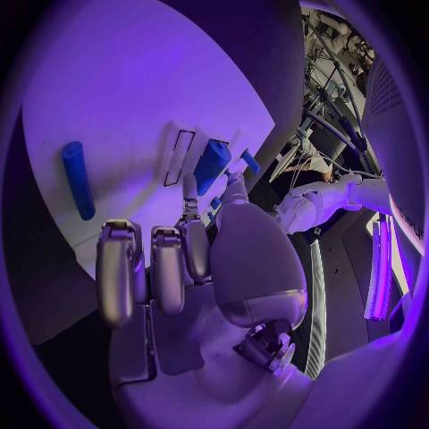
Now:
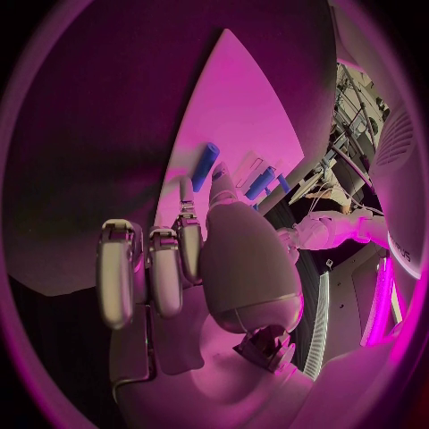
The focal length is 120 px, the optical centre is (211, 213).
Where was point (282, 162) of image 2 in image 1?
[242, 132]
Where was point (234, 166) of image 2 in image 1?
[150, 157]
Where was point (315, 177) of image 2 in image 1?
[292, 150]
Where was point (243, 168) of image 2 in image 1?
[166, 154]
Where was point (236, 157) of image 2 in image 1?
[143, 142]
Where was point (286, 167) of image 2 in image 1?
[251, 140]
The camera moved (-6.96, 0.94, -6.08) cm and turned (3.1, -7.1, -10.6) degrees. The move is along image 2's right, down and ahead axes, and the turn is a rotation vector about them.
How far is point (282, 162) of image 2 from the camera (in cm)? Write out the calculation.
In image 1: (242, 132)
Lens distortion: too large to triangulate
Depth by eye ≈ 24.0 cm
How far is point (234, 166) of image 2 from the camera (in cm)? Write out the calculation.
In image 1: (150, 157)
Lens distortion: too large to triangulate
Depth by eye ≈ 16.8 cm
